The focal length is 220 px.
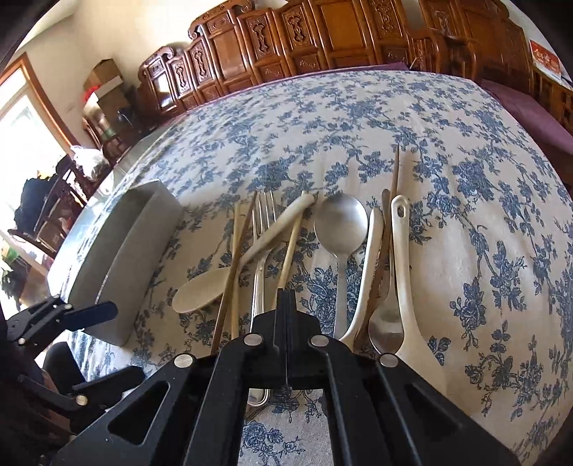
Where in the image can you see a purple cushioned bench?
[537, 111]

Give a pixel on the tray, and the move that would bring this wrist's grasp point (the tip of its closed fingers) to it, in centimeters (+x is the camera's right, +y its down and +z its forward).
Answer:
(118, 258), offset (-17.2, -2.0, 4.9)

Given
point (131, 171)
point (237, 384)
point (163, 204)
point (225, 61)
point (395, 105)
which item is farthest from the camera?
point (225, 61)

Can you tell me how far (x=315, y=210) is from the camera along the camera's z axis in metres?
0.199

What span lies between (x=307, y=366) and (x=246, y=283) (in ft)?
0.385

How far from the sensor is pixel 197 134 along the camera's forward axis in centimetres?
46.8

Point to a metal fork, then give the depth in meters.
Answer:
[263,219], 0.214 meters

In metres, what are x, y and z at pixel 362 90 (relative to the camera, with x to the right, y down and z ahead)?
(0.155, -0.303, 0.344)

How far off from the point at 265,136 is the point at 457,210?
287 mm

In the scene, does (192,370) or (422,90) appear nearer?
(192,370)

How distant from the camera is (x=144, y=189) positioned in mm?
269

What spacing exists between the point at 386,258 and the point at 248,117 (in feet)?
1.332

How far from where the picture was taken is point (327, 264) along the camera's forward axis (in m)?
0.165

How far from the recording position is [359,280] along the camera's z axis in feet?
0.489

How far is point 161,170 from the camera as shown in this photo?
0.412 metres

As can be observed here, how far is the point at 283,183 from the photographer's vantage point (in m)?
0.236

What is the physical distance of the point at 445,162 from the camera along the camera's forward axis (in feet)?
0.591

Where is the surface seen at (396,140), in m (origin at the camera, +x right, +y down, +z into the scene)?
(0.136, -0.124, 0.224)

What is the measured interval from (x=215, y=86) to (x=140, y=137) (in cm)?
83.4

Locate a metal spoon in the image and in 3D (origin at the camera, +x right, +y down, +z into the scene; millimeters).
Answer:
(342, 224), at (45, -14, 169)

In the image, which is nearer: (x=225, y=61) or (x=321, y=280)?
(x=321, y=280)

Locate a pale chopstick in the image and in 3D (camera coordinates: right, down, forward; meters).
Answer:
(291, 251), at (0.005, 0.008, 0.177)
